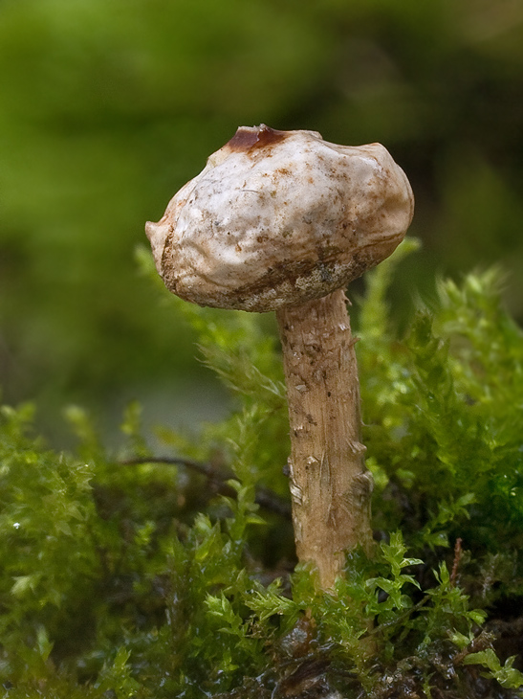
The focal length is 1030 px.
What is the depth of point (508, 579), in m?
0.048
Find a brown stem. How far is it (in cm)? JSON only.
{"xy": [325, 434], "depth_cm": 4.5}
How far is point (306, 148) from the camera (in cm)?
4.0
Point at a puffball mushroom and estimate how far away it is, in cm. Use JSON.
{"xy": [295, 274], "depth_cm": 4.0}
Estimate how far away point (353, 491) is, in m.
0.046
